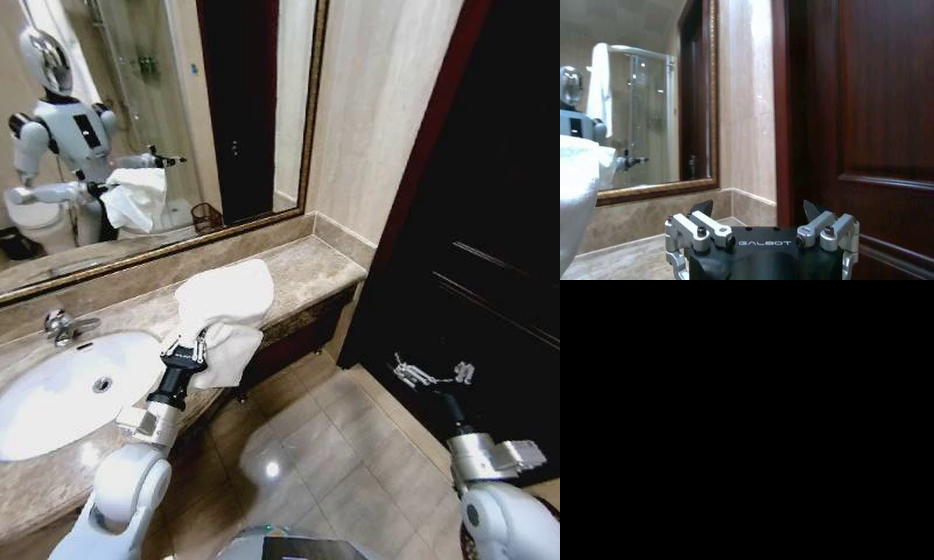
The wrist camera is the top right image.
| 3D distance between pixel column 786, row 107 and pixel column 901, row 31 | 0.318 m |
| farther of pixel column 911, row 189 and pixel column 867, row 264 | Pixel column 867, row 264 |
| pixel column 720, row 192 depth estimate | 0.932 m |
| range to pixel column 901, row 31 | 0.472 m |
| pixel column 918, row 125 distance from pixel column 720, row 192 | 0.762 m |
